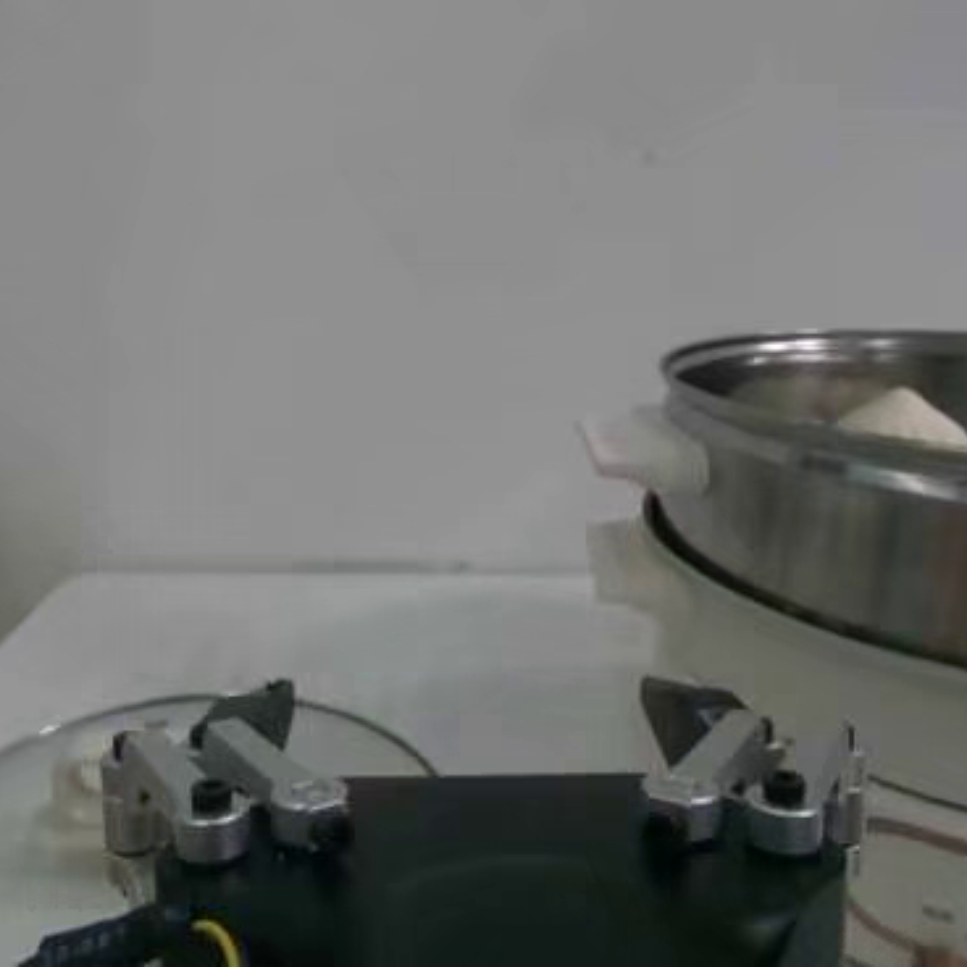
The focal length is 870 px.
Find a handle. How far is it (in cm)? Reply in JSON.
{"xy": [642, 450], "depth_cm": 35.5}
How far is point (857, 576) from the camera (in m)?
0.292
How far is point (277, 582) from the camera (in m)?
0.698
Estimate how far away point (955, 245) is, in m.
0.636
